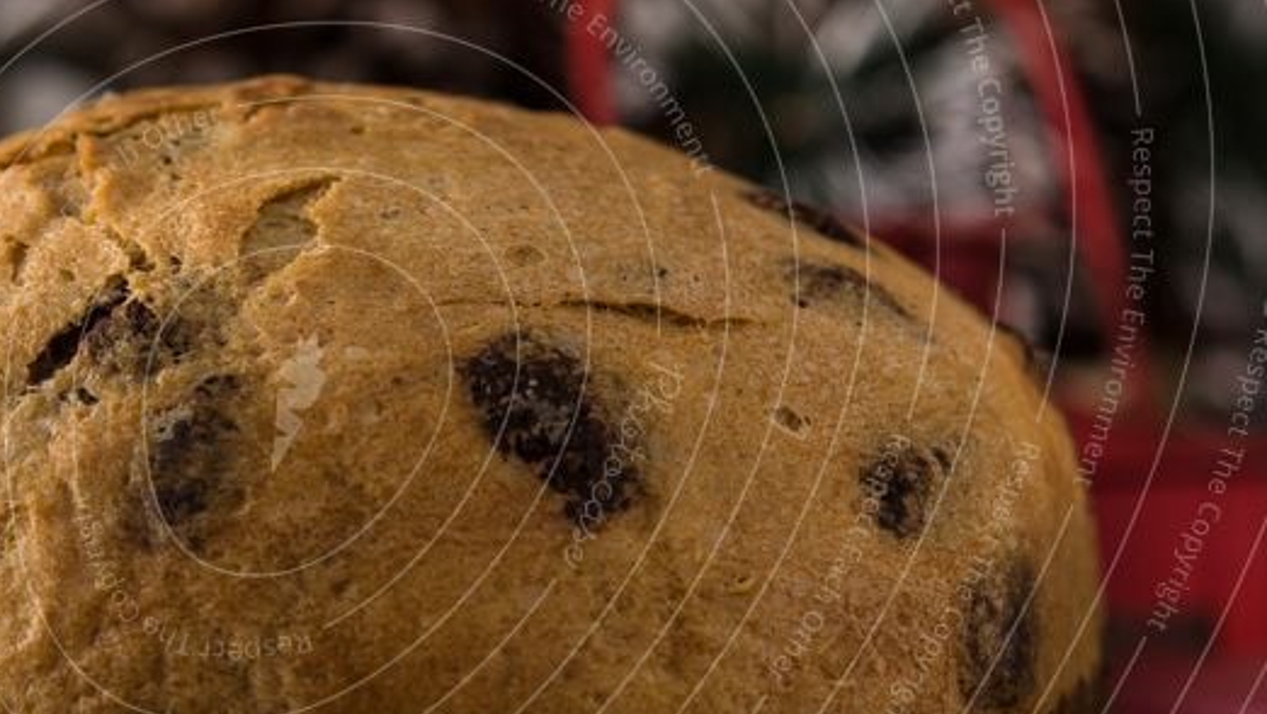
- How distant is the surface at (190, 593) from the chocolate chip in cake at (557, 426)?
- 44mm
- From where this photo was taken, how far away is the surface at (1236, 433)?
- 406mm
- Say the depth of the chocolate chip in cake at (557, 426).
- 337mm
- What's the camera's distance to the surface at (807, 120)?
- 438mm
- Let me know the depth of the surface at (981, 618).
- 345mm
